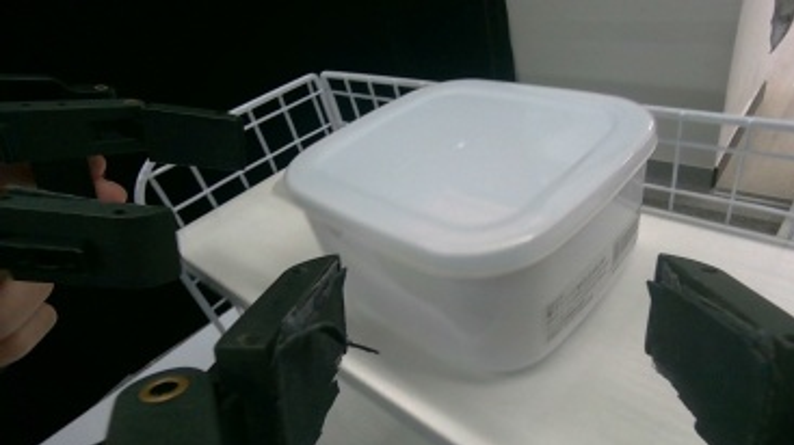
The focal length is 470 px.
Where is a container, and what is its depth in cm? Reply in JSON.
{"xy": [470, 195], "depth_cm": 15.6}
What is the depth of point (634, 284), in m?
0.196
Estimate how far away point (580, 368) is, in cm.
16.9
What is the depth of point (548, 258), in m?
0.141
